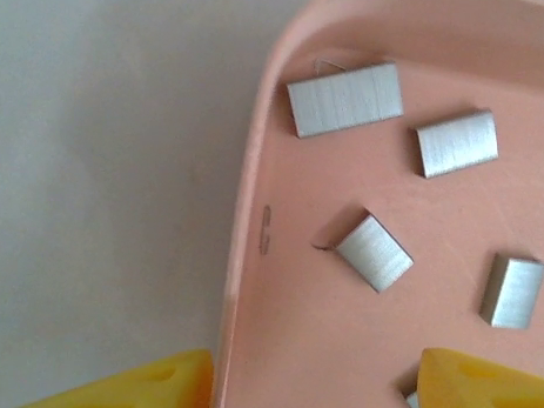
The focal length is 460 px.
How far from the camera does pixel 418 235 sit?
12.2cm

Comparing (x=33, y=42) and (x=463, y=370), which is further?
(x=33, y=42)

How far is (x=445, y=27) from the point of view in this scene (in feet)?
0.349

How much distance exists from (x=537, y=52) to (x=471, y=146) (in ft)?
0.094

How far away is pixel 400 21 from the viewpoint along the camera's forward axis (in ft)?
0.344

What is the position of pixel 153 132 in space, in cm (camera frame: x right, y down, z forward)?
(-2.7, -1.6, 10.7)

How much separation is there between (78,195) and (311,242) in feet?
0.185

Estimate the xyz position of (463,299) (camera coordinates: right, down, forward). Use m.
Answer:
(0.055, 0.027, 0.128)

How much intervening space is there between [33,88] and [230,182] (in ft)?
0.153

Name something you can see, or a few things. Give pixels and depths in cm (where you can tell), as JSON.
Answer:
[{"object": "short dark-grey metal staple strips", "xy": [375, 252], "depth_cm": 11.8}, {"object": "shallow salmon-pink plastic tray", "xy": [428, 7]}]

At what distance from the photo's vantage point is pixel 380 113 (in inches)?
4.28

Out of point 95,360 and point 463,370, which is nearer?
point 463,370

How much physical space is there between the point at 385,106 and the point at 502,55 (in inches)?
1.32

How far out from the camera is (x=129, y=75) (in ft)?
0.341

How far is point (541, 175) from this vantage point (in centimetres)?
12.4

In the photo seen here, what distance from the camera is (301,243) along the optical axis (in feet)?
0.386

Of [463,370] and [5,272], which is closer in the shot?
[463,370]

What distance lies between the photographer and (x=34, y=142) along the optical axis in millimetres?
106
